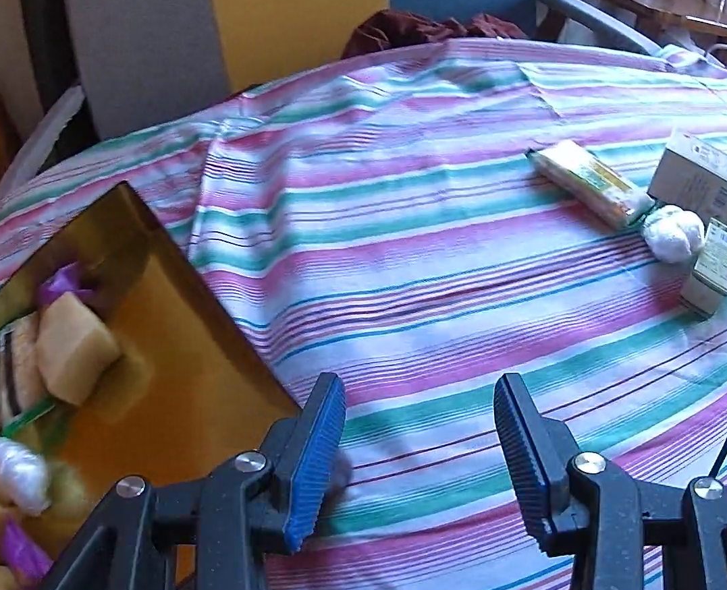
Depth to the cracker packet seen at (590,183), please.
About 26.7 cm

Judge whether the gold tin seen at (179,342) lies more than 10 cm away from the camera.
Yes

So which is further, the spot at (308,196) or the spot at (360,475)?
The spot at (308,196)

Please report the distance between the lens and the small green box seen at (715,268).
About 19.5 cm

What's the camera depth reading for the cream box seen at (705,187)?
About 23.6 cm

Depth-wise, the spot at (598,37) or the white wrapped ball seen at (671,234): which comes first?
The white wrapped ball seen at (671,234)

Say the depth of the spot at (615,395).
About 19.0 cm

